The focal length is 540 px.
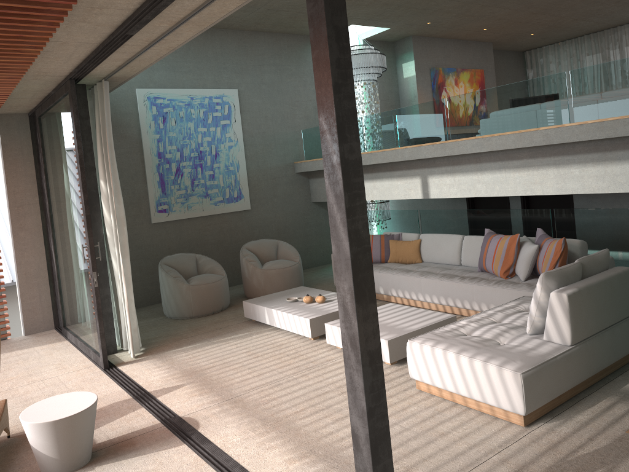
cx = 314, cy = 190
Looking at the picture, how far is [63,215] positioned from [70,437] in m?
3.40

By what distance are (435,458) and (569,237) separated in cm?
432

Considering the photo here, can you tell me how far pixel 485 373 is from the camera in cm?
355

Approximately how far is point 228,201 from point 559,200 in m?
5.15

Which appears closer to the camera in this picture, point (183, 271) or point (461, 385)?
point (461, 385)

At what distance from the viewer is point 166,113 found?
8.45 metres

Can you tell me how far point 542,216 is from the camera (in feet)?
22.6

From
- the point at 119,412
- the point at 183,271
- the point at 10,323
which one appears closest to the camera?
the point at 119,412

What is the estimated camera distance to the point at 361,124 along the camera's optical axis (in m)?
8.59

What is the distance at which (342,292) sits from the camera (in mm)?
2369

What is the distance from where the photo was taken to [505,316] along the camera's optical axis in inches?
176

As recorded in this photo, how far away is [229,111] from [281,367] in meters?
5.19

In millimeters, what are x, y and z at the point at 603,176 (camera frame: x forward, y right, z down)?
(5722, 3046, -145)

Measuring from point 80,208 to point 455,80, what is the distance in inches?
339

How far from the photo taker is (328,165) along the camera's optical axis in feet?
7.72

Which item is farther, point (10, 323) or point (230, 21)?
point (10, 323)

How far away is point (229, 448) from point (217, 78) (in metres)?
6.60

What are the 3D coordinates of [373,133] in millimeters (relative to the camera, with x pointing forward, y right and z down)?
(8397, 907, -887)

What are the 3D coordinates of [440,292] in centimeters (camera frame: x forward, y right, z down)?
(611, 142, 115)

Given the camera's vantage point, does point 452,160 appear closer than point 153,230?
Yes

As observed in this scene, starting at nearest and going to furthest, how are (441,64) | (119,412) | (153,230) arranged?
(119,412), (153,230), (441,64)

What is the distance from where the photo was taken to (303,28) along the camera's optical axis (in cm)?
963

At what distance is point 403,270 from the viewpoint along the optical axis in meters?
6.76
